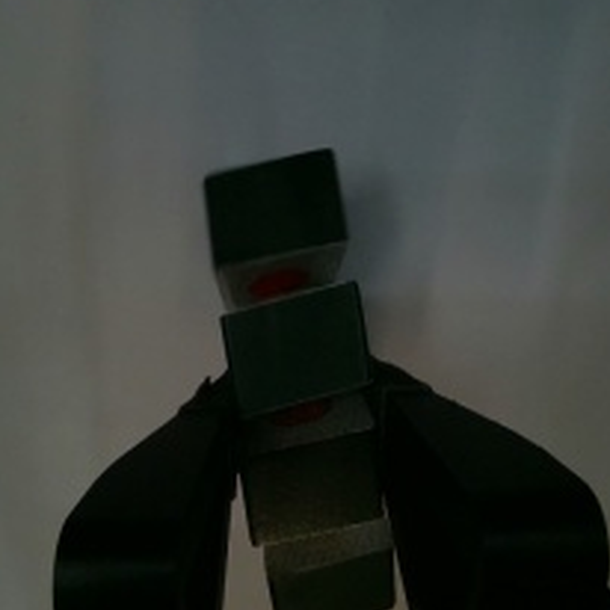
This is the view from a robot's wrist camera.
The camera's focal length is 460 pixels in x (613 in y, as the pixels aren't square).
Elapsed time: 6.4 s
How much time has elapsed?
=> The elapsed time is 6.4 s.
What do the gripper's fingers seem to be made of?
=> They look like they are made of black plastic or rubber, though the dim light makes it hard to be sure.
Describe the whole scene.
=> A dimly lit view shows a column of dark-topped blocks between two black gripper fingers. Red spots show on the pale sides of two of the blocks. The background is a plain, pale grey surface.
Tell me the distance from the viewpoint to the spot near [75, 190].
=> ~6.5 inches
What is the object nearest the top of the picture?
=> A dark green block
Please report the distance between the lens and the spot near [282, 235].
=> ~4.4 inches
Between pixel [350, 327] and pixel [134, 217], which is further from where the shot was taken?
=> Pixel [134, 217]
